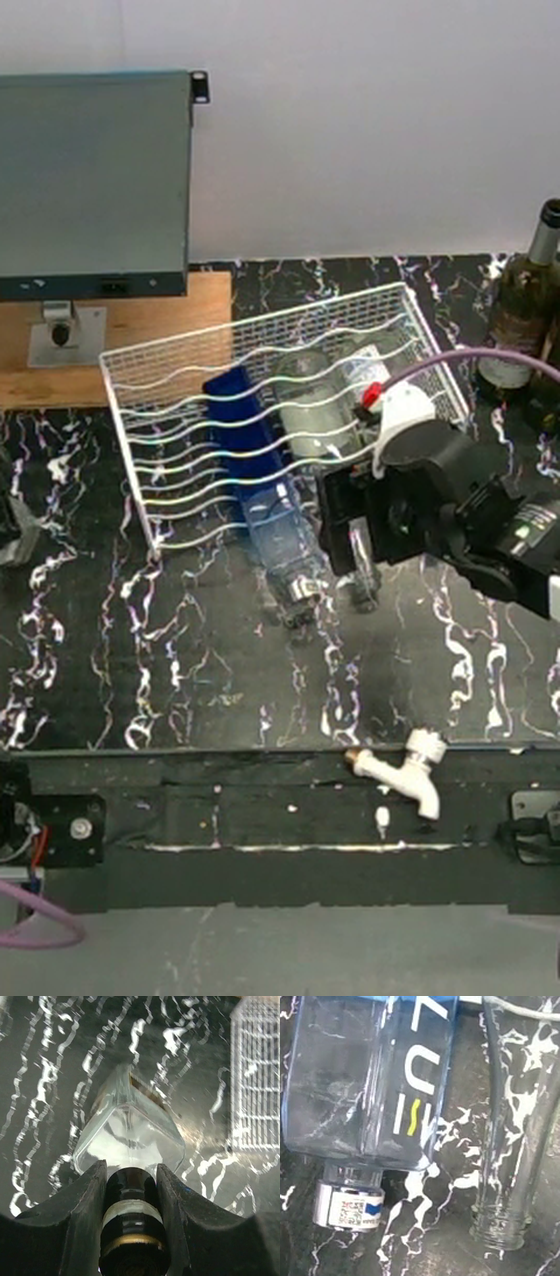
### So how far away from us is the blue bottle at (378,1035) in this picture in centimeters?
22.8 centimetres.

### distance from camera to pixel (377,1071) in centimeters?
22.7 centimetres.

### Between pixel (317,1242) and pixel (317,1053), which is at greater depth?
Pixel (317,1242).

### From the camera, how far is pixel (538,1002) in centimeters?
29.0 centimetres.

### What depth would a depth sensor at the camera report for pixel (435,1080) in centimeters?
25.7 centimetres.

